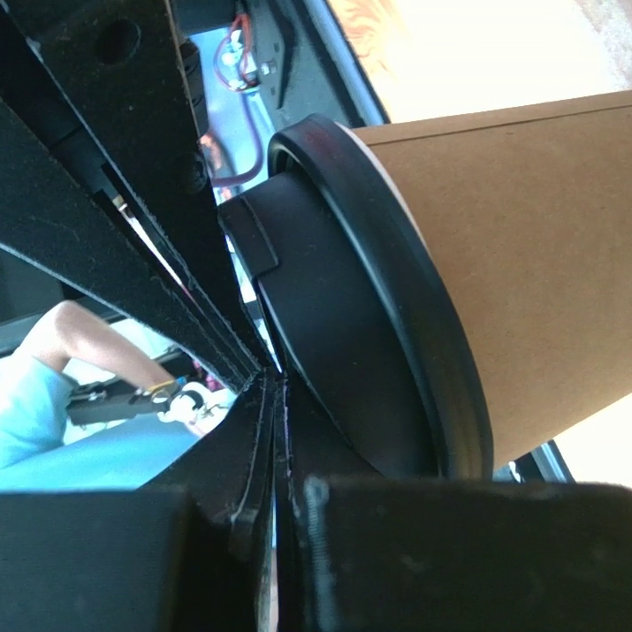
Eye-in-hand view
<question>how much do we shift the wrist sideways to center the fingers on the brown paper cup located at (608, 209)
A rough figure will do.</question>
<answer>0.06 metres right</answer>
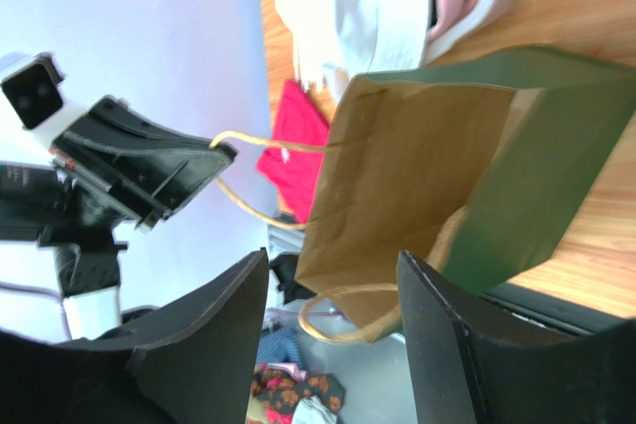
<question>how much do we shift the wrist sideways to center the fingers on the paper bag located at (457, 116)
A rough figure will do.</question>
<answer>0.11 metres right</answer>
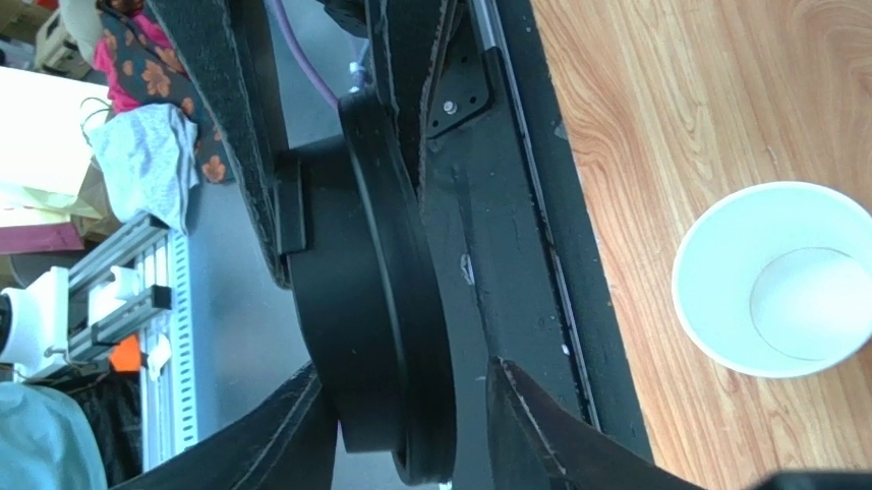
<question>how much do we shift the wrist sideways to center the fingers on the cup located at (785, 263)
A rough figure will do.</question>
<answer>0.21 metres right</answer>
